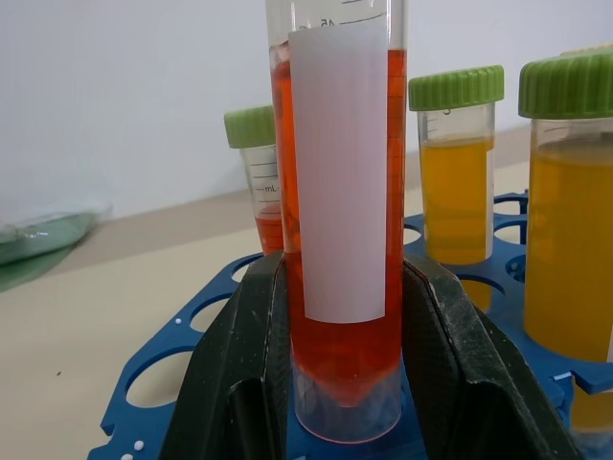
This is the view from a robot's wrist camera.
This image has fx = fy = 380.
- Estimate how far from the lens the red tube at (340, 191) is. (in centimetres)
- 7.8 cm
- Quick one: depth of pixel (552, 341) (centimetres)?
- 10.5 cm
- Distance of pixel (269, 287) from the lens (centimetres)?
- 8.2 cm
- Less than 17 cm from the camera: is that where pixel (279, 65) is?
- Yes
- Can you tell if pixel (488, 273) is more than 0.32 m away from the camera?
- No
